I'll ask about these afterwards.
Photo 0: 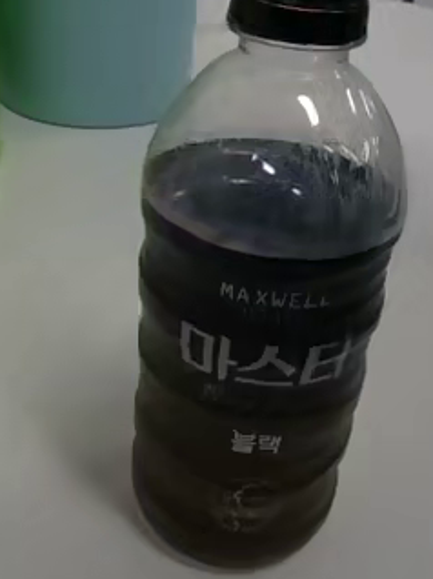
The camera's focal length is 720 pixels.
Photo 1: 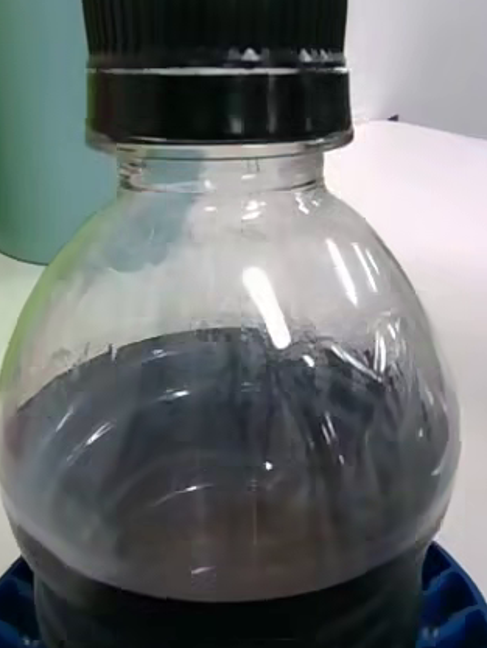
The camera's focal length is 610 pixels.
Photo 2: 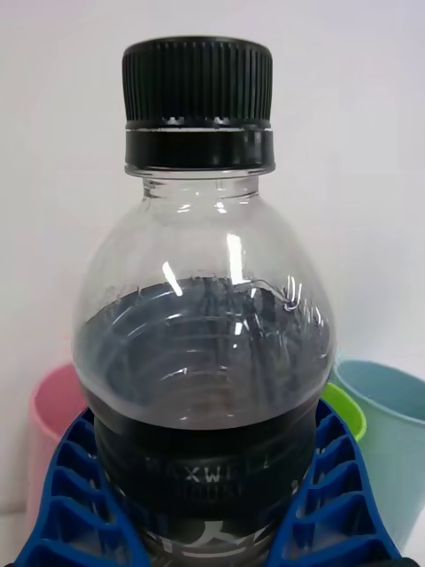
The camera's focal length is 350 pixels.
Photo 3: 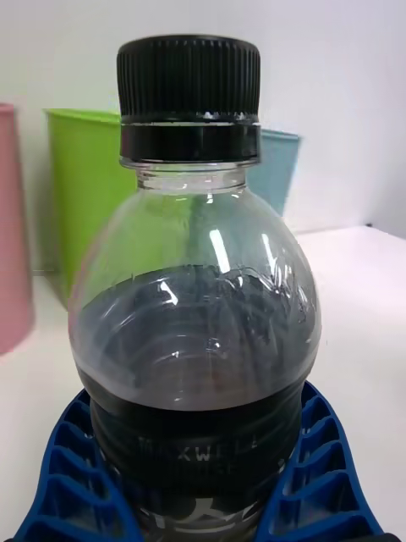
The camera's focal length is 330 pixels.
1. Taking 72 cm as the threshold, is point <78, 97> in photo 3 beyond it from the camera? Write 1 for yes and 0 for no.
0
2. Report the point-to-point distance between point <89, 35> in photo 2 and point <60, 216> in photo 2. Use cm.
~16.4 cm.
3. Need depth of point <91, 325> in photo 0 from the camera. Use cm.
~32.7 cm.
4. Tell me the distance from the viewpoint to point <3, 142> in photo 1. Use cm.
~38.1 cm.
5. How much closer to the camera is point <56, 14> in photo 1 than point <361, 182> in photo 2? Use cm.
9.6 cm.
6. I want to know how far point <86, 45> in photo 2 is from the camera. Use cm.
~30.9 cm.
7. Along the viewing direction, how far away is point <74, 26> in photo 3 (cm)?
~36.3 cm.
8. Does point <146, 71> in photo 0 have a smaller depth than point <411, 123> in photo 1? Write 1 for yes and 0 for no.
1
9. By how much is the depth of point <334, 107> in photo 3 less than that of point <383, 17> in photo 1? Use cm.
14.8 cm.
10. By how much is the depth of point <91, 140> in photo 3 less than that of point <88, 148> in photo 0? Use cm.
19.6 cm.
